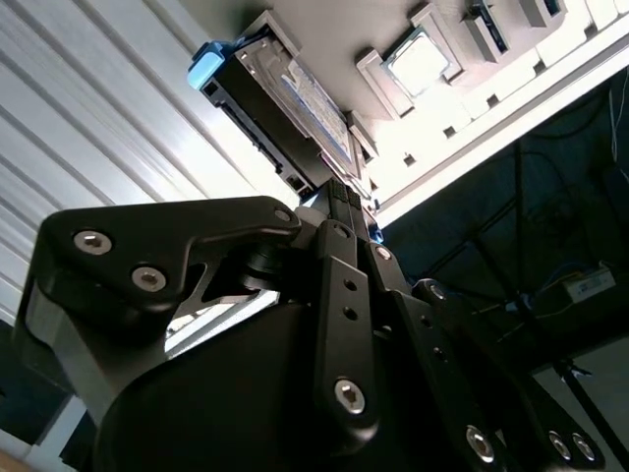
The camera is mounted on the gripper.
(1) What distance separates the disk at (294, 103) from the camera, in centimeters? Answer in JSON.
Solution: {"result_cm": 18.4}
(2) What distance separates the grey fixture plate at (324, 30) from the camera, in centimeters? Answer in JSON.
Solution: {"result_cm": 28.2}
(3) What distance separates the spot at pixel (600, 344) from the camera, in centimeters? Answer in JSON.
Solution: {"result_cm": 155.3}
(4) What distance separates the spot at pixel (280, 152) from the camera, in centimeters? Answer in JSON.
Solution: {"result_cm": 17.6}
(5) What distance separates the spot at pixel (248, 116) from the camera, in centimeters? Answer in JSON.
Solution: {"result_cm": 16.8}
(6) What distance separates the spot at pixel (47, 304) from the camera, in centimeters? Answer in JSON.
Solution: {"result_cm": 7.2}
